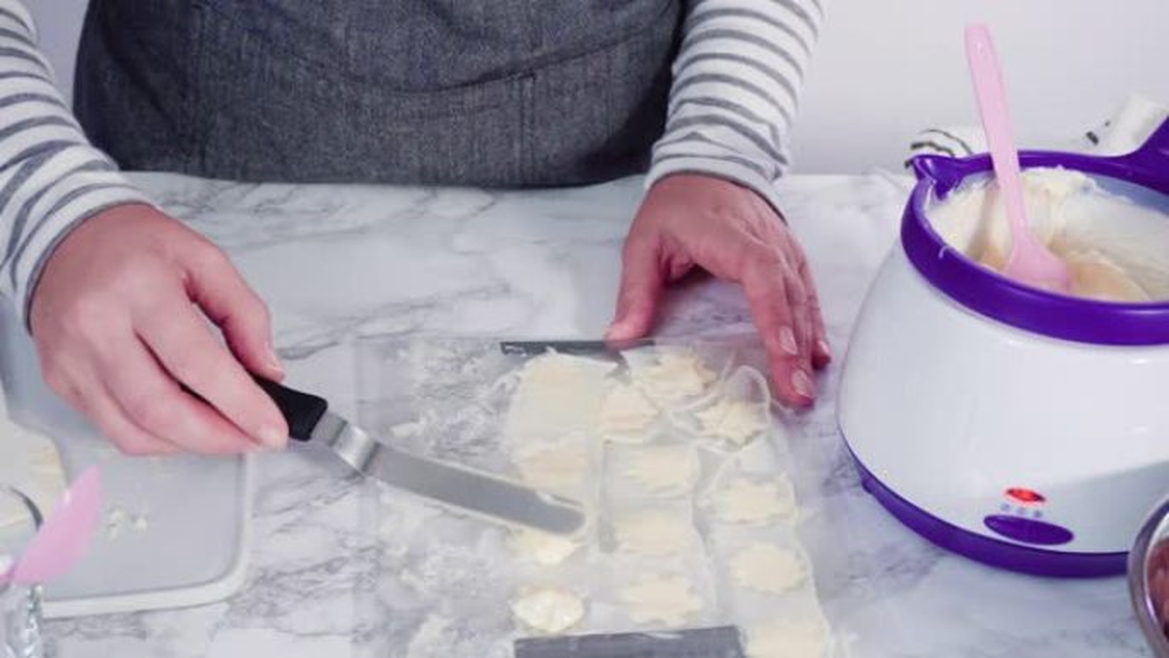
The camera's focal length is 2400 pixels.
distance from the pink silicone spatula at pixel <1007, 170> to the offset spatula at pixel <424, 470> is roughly 314mm
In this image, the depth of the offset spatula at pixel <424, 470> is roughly 1166mm.
